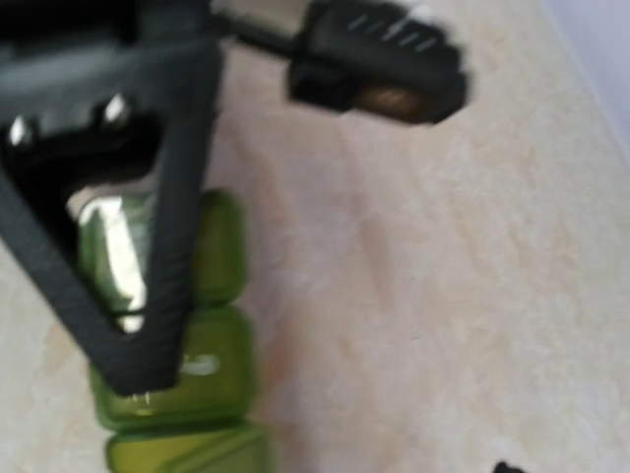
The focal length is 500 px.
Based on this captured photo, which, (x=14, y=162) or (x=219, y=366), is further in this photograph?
(x=219, y=366)

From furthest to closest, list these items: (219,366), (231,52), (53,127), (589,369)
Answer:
(589,369) > (231,52) > (219,366) > (53,127)

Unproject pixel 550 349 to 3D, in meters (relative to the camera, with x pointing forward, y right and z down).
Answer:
(0.341, 0.176, 0.082)

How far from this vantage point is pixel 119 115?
9.9cm

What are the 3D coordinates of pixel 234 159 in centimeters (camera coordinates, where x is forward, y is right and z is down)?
(28.4, -4.3, -4.4)

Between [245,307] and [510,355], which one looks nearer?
[245,307]

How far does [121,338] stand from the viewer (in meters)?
0.11

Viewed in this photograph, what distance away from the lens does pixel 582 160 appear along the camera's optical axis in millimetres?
470

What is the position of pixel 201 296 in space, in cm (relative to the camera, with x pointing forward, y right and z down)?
(12.1, -2.7, 1.4)

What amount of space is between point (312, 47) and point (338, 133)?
202mm

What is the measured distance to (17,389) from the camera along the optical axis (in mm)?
190

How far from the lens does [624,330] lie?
0.40 m

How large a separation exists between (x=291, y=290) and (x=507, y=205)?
20.7cm

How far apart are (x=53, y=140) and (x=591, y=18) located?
26.57 inches

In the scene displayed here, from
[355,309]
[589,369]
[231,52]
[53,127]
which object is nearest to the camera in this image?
[53,127]

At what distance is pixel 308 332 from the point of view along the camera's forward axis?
26.2 centimetres

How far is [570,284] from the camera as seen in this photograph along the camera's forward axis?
0.38 m

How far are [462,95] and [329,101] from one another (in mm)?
40

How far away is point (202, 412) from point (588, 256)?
397 mm

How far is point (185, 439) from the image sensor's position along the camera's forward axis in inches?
4.69

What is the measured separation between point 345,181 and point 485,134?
0.537 feet

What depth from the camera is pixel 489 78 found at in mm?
447
